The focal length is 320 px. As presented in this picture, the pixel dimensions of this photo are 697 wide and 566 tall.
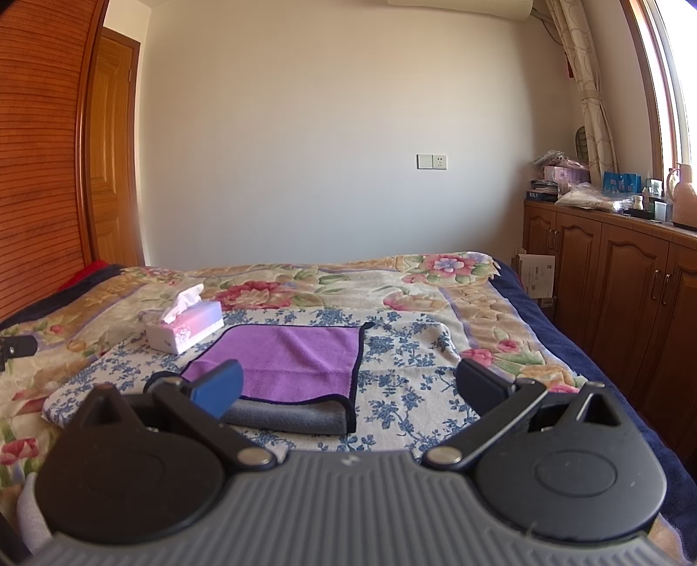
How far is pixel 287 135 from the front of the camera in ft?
5.461

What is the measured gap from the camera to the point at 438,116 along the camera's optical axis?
1.585 meters

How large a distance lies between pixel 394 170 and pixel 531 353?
139.8cm

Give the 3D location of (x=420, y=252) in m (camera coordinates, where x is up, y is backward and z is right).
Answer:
(0.189, -1.819, 0.400)

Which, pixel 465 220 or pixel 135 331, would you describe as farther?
pixel 465 220

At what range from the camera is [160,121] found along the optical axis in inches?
64.82

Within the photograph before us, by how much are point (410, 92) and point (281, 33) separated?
0.870 m

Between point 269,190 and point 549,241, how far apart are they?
155.4cm

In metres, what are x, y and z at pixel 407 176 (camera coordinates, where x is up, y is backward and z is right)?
(0.601, -1.699, 0.311)

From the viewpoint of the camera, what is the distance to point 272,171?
1.732 meters

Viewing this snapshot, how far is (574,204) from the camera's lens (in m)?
1.154

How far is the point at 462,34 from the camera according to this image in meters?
1.403

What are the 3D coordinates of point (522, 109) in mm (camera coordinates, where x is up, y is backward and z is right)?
(1045, -1511, 1024)

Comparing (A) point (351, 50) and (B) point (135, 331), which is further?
(A) point (351, 50)

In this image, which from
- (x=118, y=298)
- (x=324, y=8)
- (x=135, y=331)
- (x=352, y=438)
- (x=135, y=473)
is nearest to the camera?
(x=135, y=473)

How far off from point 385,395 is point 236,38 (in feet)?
6.981

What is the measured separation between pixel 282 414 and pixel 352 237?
1539 mm

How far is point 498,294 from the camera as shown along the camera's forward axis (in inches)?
32.03

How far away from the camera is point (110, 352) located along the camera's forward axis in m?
0.518

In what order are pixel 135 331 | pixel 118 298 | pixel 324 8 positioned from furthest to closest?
pixel 324 8
pixel 118 298
pixel 135 331

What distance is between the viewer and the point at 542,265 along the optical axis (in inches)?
55.87

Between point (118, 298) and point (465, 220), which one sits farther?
point (465, 220)

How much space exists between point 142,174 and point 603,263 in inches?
102.41
